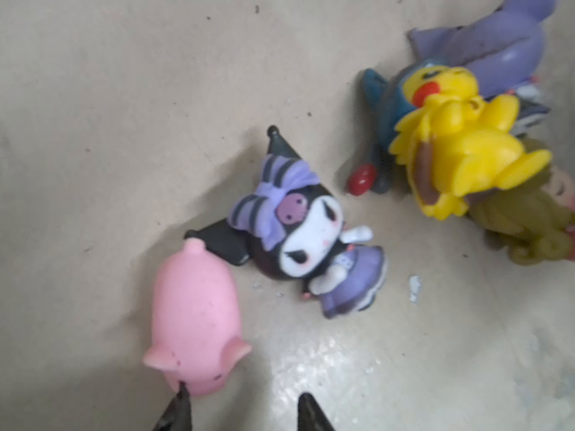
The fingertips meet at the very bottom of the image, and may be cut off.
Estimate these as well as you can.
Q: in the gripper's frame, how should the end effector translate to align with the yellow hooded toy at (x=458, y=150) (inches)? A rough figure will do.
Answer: Roughly 3 in right and 3 in up.
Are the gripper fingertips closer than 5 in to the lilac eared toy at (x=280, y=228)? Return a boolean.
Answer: true
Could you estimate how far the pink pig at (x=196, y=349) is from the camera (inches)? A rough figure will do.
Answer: The pink pig at (x=196, y=349) sits about 4 in away.
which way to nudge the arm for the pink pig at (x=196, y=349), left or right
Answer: Easy: left.
